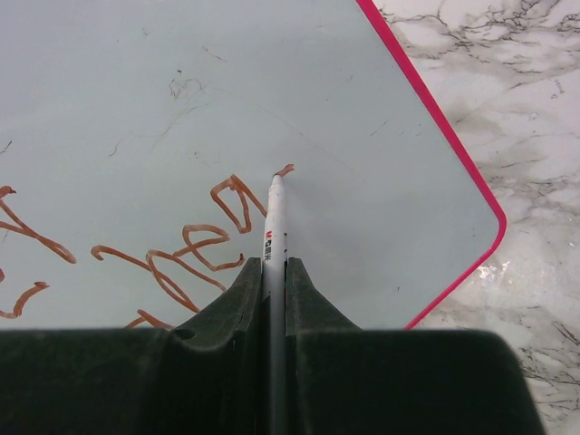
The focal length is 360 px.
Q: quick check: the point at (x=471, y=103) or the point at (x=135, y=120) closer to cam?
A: point at (x=135, y=120)
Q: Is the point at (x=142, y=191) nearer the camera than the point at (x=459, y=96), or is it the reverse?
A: point at (x=142, y=191)
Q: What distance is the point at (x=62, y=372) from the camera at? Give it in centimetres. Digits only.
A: 3.2
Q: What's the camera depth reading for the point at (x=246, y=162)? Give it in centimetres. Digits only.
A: 17.5
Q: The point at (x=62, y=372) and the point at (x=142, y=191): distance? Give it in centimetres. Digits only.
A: 14.5
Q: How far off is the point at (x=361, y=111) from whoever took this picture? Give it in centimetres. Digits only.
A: 18.2
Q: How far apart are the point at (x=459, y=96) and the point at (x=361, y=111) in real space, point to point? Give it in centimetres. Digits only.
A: 17.3
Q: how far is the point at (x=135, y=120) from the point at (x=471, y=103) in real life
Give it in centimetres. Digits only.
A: 27.2
